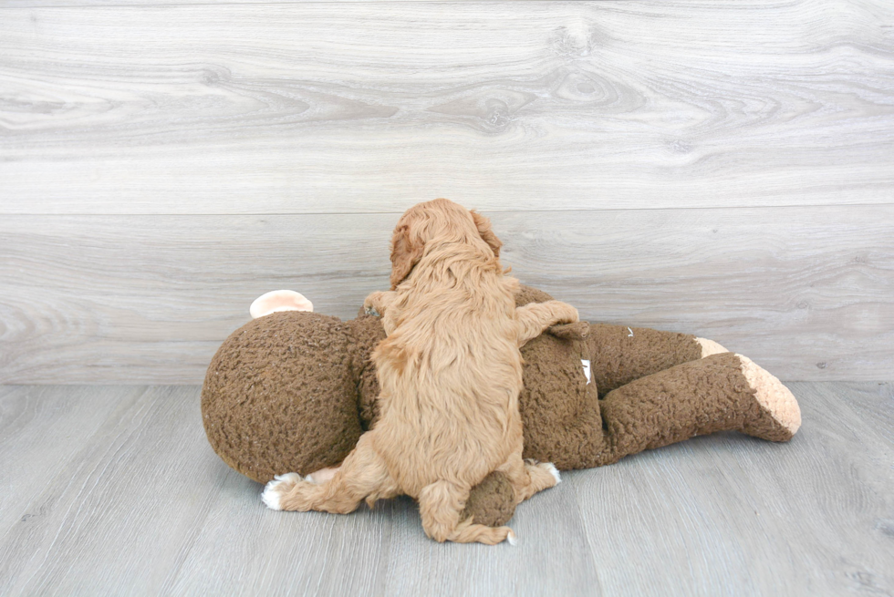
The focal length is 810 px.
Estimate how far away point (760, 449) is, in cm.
86.6
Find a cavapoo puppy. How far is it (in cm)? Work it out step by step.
Pixel: (441, 382)
Edges: (427, 532), (479, 215)
Size in the image = sqrt((479 - 427)**2 + (532 - 215)**2) = 321 px
True size ~ 29.2 cm
Distance from the camera = focal length * true size / size in the image = 810 * 29.2 / 321 = 73.7 cm
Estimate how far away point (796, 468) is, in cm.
83.2
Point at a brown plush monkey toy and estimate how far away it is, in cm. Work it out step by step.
Pixel: (562, 396)
Edges: (202, 391), (795, 400)
Size in the image = sqrt((795 - 202)**2 + (400 - 391)**2) = 593 px
True size ~ 59.2 cm
Distance from the camera = focal length * true size / size in the image = 810 * 59.2 / 593 = 80.9 cm
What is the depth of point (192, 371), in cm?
103.8
